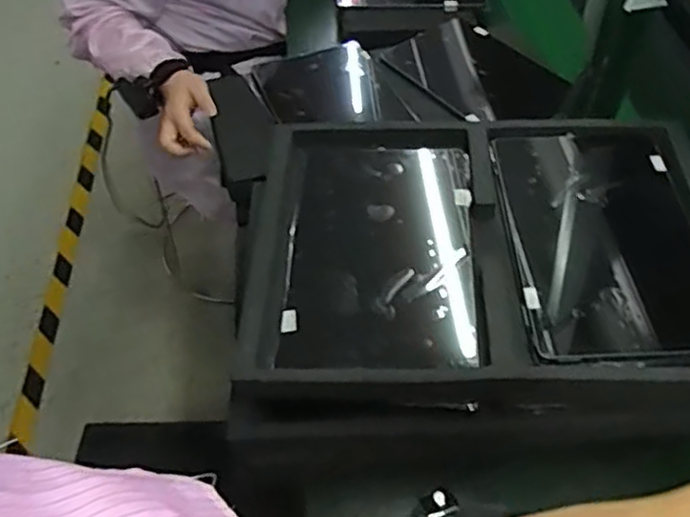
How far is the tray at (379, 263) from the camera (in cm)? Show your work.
Endpoints: (237, 332), (523, 332)
Actual span ≈ 26.6 cm
Span in the image = 523 - 237 = 286 px
Focal length ≈ 670 px
Distance from the camera = focal length * actual span / span in the image = 670 * 26.6 / 286 = 62.3 cm
